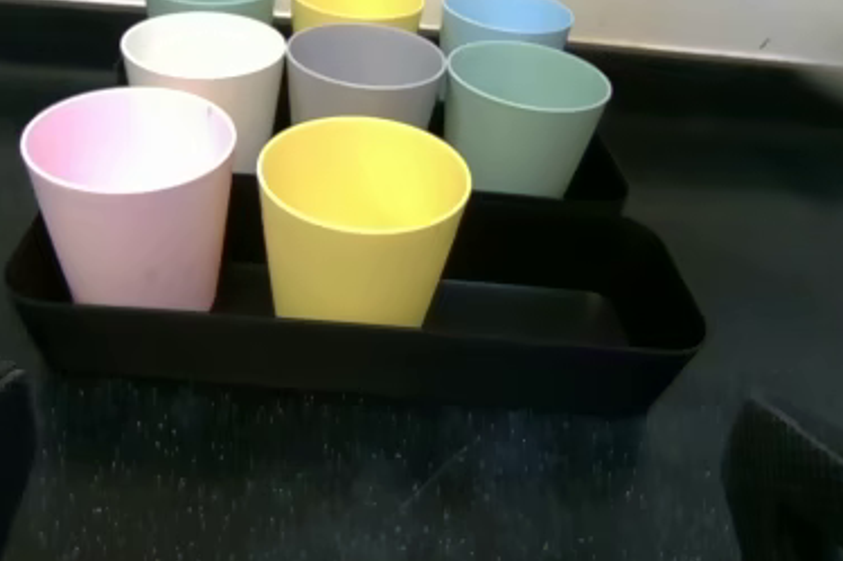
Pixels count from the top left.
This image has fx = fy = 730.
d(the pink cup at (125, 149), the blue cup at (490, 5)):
237 mm
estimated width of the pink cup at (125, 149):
67 mm
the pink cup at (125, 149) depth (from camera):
295 mm
